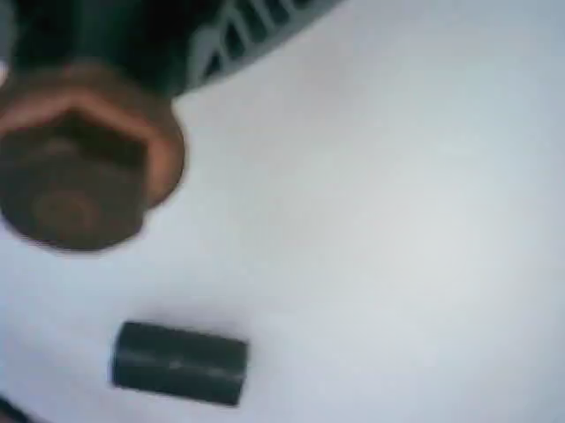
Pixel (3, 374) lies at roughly sixteen centimetres from the camera.
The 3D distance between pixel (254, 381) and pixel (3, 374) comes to ten centimetres.
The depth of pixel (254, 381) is eighteen centimetres.
